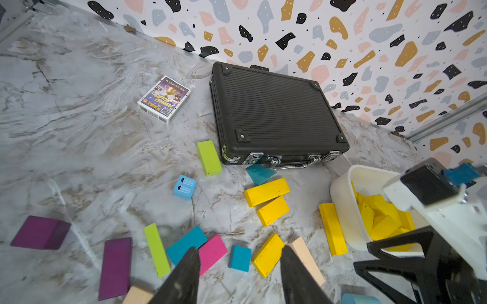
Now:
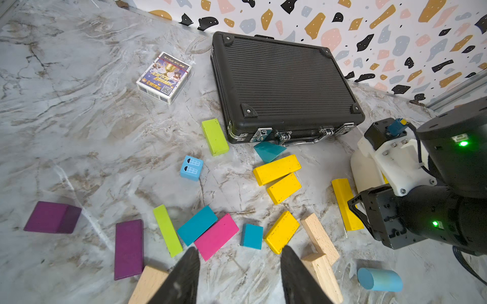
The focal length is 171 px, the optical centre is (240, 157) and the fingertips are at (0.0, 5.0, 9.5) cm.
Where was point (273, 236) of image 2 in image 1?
[261, 259]
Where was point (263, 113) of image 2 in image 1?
[255, 139]
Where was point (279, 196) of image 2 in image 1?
[268, 218]
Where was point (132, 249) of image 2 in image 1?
[119, 268]
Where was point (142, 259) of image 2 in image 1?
[129, 278]
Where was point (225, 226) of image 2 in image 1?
[214, 247]
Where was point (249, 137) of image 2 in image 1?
[241, 160]
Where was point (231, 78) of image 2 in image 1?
[228, 105]
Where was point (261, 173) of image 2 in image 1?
[252, 194]
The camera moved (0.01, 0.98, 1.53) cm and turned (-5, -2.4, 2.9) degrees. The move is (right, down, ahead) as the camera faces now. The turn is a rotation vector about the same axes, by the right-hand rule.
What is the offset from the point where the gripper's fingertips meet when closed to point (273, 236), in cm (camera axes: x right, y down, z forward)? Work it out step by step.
In image 1: (261, 259)
Lens distortion: small
Without the rotation = (261, 259) rotated by (5, 2.4, -2.9) degrees = (272, 239)
Shift in y = 239 - 236 = 3 px, too small to triangulate
Depth by eye ≈ 26.0 cm
Right of the camera ≈ 5.1 cm
Down from the camera ≈ 11.2 cm
Offset = (right, down, depth) - fingertips = (5.1, 11.2, 26.0) - (0.0, 5.0, 9.5) = (5.1, 6.2, 16.5) cm
Is that point where the fingertips would close? no
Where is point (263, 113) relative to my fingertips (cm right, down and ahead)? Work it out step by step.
In image 1: (255, 139)
Lens distortion: small, but non-square pixels can throw off triangulation
Depth by eye ≈ 28.1 cm
Right of the camera ≈ 3.7 cm
Down from the camera ≈ -6.8 cm
Offset = (right, down, depth) - fingertips = (3.7, -6.8, 28.1) - (0.0, 5.0, 9.5) = (3.7, -11.8, 18.6) cm
Is that point where the fingertips would close? no
